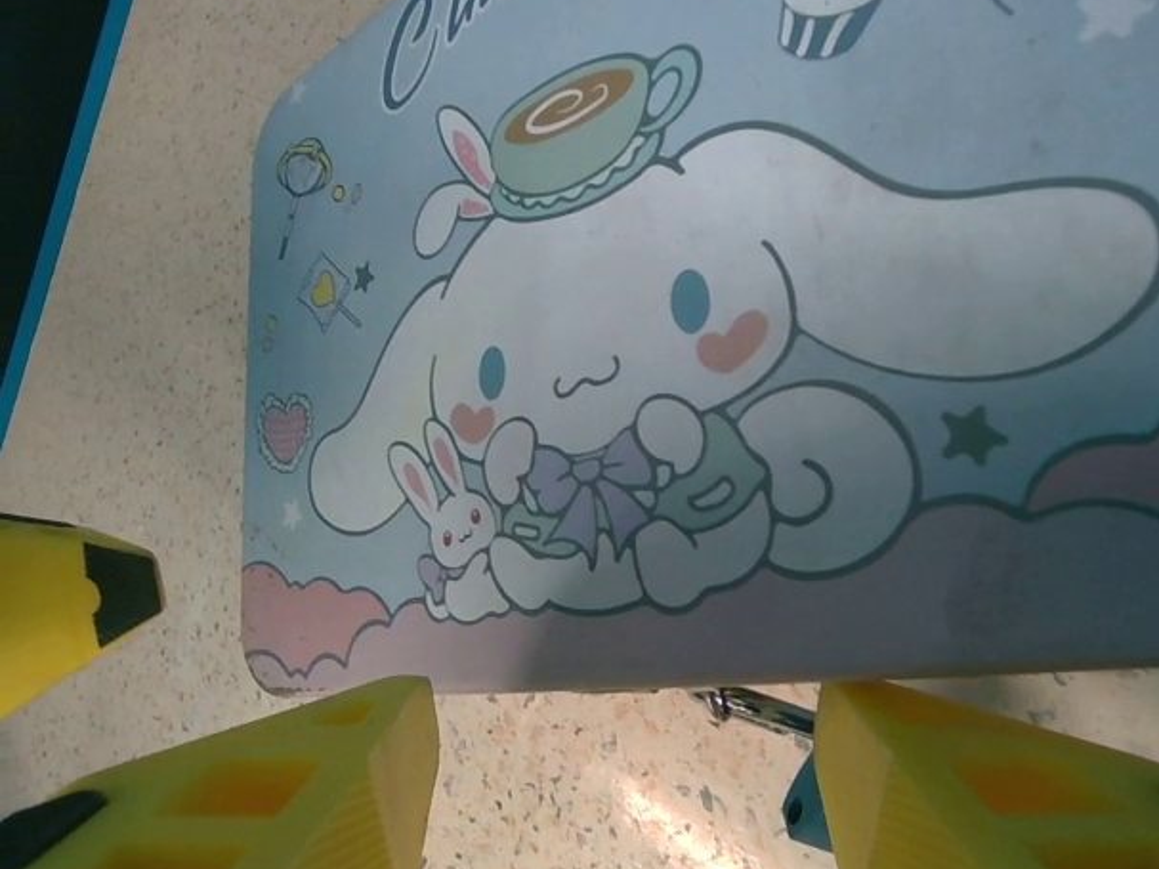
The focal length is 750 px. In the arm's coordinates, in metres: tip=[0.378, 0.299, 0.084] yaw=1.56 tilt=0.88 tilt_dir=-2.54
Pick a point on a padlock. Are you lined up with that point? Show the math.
Padlock: pixel (757, 707)
Going straight down, the gripper lands at: (624, 713)
Offset right in the image ~ -0.015 m (as if seen from straight overhead; perspective puts the point's pixel right of the landing spot)
Offset up in the image ~ -0.007 m
Image right, in the arm's axes = (cos(yaw), sin(yaw)) = (cos(1.56), sin(1.56)) = (0.011, 1.000)
Image up, in the arm's axes = (-sin(yaw), cos(yaw)) = (-1.000, 0.011)
Move = offset right * image right + offset up * image up = -0.015 * (0.011, 1.000) + (-0.007) * (-1.000, 0.011) = (0.007, -0.015) m
New position = tip + move = (0.378, 0.299) + (0.007, -0.015) = (0.385, 0.284) m
Length of the move = sqrt(0.007**2 + (-0.015)**2) = 0.017 m
Lined up (within 0.02 m)? 0.017 < 0.02, so yes
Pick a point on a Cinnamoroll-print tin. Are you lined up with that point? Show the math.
Cinnamoroll-print tin: pixel (764, 352)
Going straight down, the gripper lands at: (624, 713)
Offset right in the image ~ 0.024 m
Offset up in the image ~ 0.041 m
Image right, in the arm's axes = (cos(yaw), sin(yaw)) = (cos(1.56), sin(1.56)) = (0.011, 1.000)
Image up, in the arm's axes = (-sin(yaw), cos(yaw)) = (-1.000, 0.011)
Move = offset right * image right + offset up * image up = 0.024 * (0.011, 1.000) + 0.041 * (-1.000, 0.011) = (-0.041, 0.024) m
New position = tip + move = (0.378, 0.299) + (-0.041, 0.024) = (0.337, 0.323) m
Length of the move = sqrt((-0.041)**2 + 0.024**2) = 0.048 m
Lined up (within 0.02 m)? 0.048 >= 0.02, so no
